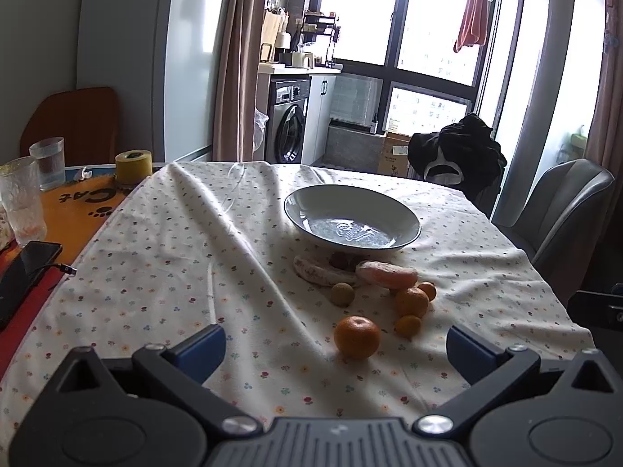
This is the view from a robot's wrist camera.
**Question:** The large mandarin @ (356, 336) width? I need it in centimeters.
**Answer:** 4.4 centimeters

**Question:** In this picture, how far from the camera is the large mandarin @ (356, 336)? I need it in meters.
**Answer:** 0.298 meters

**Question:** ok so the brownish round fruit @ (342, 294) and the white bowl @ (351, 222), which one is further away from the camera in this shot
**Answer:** the white bowl

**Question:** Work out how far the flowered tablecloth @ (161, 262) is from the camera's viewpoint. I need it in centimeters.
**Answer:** 38.2 centimeters

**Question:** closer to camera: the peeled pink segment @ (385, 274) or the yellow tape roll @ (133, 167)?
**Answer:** the peeled pink segment

